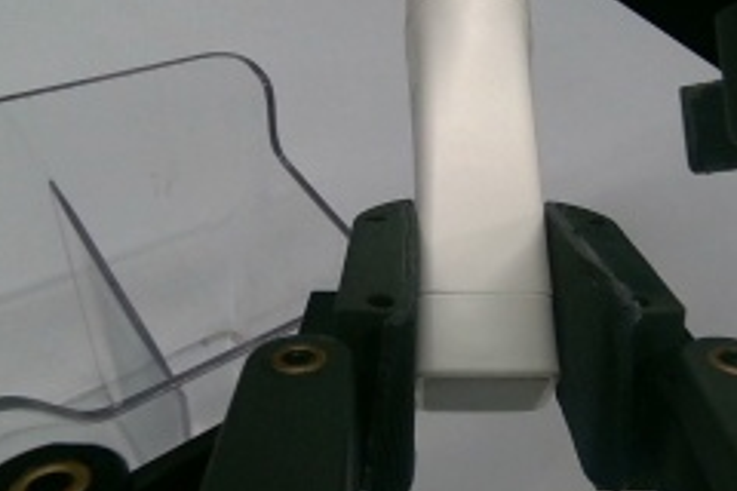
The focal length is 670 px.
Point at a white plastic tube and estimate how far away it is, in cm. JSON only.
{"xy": [483, 354], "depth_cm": 9.1}
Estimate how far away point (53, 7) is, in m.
0.306
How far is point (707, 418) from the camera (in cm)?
6.4
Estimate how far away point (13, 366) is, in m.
0.170
